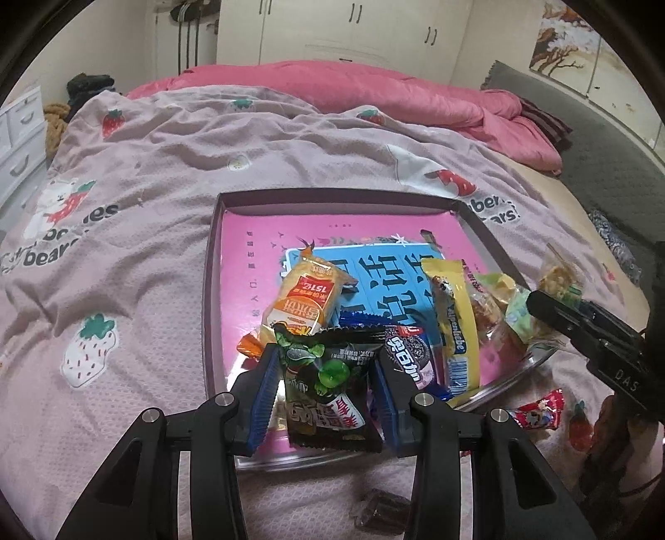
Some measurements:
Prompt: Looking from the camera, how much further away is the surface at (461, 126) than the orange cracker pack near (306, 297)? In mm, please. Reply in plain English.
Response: The extra depth of the surface at (461, 126) over the orange cracker pack near (306, 297) is 529mm.

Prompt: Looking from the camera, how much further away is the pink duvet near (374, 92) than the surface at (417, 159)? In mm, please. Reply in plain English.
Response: The extra depth of the pink duvet near (374, 92) over the surface at (417, 159) is 182mm.

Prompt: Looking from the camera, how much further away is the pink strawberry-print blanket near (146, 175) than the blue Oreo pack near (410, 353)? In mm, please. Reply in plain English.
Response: The extra depth of the pink strawberry-print blanket near (146, 175) over the blue Oreo pack near (410, 353) is 78mm.

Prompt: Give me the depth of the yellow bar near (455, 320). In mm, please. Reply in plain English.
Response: The yellow bar near (455, 320) appears at a camera distance of 163mm.

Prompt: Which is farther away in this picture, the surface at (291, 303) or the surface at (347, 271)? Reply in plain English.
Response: As for the surface at (291, 303) and the surface at (347, 271), the farther away is the surface at (347, 271).

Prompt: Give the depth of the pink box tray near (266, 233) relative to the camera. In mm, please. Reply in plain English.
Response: Looking through the camera, the pink box tray near (266, 233) is about 232mm away.

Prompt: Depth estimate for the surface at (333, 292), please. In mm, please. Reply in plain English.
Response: Relative to the camera, the surface at (333, 292) sits at a depth of 172mm.

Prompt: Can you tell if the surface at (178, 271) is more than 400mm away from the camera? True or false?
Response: False.

